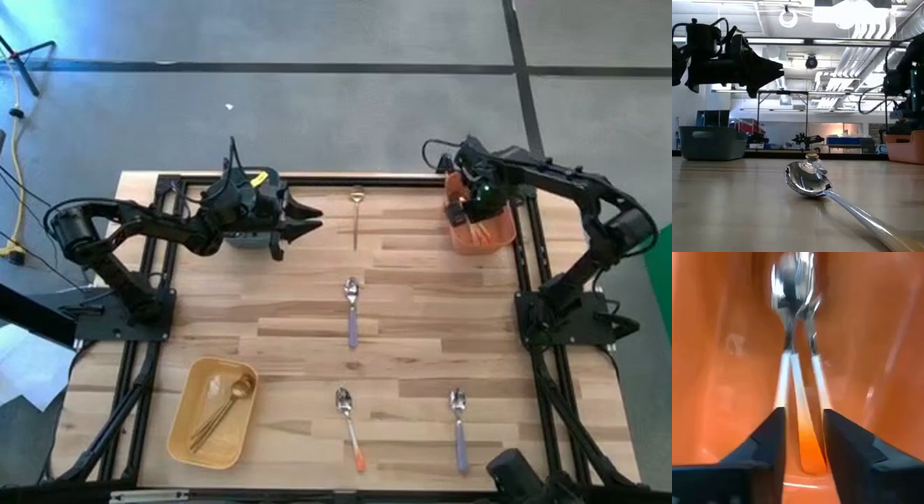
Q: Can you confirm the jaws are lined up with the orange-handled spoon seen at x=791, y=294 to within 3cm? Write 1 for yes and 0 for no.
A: 0
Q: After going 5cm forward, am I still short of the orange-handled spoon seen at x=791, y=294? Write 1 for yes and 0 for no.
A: 0
